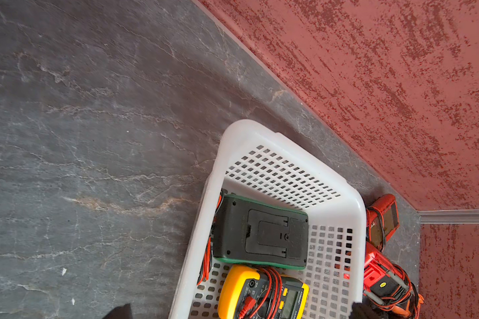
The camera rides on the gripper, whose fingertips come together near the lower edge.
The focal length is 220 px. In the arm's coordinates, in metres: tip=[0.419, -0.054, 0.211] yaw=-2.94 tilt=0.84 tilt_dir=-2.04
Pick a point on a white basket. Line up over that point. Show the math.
White basket: at (195, 266)
Spot straight below the gripper: (139, 260)
Error right in the image: about 0.020 m
Error up in the image: about 0.005 m, after correcting for the viewing angle (in raw pixels, the point is below the landing spot)
Image right, in the arm's axes = (cos(yaw), sin(yaw)) = (cos(-2.94), sin(-2.94)) = (-0.980, -0.200)
Image up, in the arm's axes = (-sin(yaw), cos(yaw)) = (0.200, -0.980)
Move = error right * image right + error up * image up = 0.020 * (-0.980, -0.200) + 0.005 * (0.200, -0.980) = (-0.019, -0.009) m
New position = tip + move = (0.419, -0.054) + (-0.019, -0.009) = (0.400, -0.063) m
Distance to move = sqrt((-0.019)^2 + (-0.009)^2) = 0.021 m
Lined up to begin with (within 0.02 m)? 0.021 >= 0.02, so no
